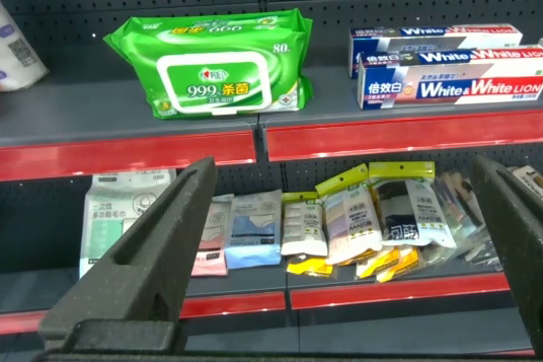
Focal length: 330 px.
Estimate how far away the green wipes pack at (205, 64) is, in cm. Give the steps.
Actual span ~ 18.2 cm
Edge pixels: (135, 68), (303, 60)
Span in the image = sqrt((303 - 135)**2 + (68 - 60)**2) = 168 px
Distance from the camera = focal length * actual span / span in the image = 330 * 18.2 / 168 = 35.8 cm
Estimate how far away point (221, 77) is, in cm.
36.4
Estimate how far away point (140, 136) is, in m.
0.396
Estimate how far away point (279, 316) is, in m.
0.945
